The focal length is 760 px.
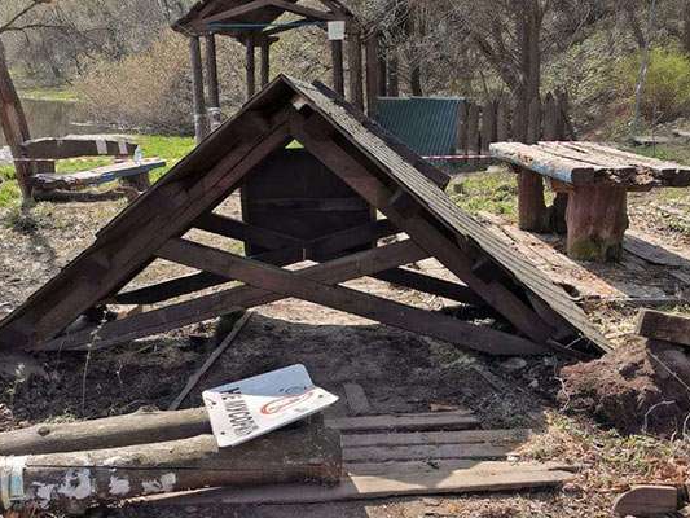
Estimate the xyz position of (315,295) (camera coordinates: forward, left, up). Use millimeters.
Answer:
(5043, 196, -243)

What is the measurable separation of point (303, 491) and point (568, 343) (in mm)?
2240

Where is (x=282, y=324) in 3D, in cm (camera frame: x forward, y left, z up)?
(631, 51, -54)

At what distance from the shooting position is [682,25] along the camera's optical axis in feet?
80.5

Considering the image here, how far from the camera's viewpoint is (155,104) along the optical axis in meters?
27.9

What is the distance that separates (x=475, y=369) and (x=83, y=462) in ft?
8.89

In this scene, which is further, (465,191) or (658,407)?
(465,191)

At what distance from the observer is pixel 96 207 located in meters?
12.1

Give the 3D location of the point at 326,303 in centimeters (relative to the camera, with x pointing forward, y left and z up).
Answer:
(505, 12, -30)

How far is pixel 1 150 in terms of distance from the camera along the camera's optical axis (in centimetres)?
2229

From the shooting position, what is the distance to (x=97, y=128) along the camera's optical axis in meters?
29.2

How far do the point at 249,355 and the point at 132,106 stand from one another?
24.7 metres

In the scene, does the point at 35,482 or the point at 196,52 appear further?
the point at 196,52

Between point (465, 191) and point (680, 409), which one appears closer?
point (680, 409)

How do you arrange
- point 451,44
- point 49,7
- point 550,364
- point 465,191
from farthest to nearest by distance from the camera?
point 49,7 > point 451,44 > point 465,191 > point 550,364

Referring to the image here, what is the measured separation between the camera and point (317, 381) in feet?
16.8

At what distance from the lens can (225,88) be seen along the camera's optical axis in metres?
27.8

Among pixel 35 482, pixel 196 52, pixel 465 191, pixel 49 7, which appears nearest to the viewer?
pixel 35 482

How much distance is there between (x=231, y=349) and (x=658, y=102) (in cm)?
1589

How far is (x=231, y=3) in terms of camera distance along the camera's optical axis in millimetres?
13338

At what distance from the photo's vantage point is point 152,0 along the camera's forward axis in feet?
135

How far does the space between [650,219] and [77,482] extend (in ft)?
28.3

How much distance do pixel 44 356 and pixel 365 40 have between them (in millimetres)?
12625
